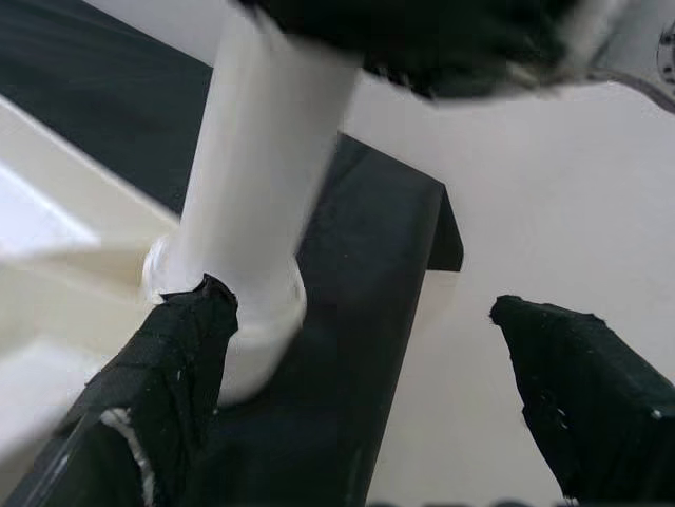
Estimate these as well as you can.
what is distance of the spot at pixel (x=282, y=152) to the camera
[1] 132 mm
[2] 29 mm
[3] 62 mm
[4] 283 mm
[1]
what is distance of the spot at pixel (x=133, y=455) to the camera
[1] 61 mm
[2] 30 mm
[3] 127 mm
[1]
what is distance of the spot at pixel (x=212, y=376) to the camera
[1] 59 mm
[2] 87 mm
[2]
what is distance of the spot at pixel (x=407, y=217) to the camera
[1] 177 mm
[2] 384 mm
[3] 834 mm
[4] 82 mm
[2]
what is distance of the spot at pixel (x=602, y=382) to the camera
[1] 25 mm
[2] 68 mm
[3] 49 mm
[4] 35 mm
[2]
